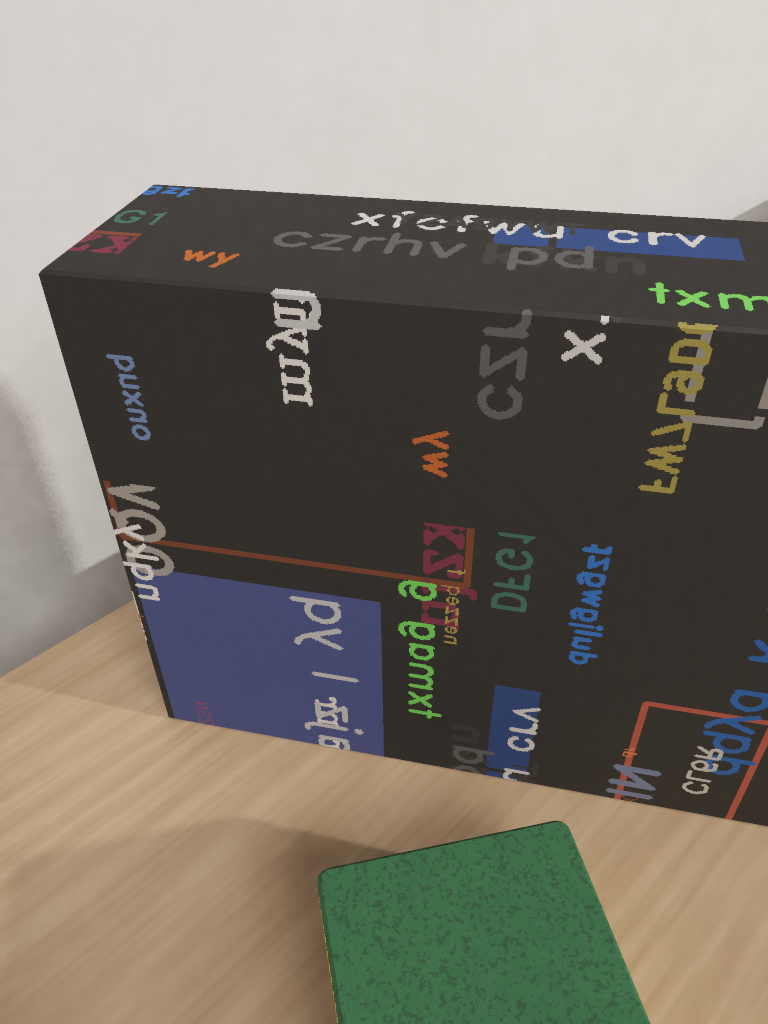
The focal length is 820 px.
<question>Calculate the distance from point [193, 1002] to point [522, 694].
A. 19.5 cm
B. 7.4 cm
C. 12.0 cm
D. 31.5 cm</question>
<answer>C</answer>
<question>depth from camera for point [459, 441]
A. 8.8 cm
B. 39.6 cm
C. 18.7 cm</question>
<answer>C</answer>
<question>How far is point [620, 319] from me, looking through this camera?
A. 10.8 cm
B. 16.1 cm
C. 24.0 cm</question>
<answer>B</answer>
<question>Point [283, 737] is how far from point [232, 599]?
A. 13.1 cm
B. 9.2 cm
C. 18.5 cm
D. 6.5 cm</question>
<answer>D</answer>
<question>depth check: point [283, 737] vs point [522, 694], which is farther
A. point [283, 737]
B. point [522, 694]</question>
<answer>A</answer>
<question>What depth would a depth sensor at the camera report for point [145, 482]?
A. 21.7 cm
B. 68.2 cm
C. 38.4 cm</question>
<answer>A</answer>
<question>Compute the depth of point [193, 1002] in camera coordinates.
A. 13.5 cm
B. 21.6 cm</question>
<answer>B</answer>
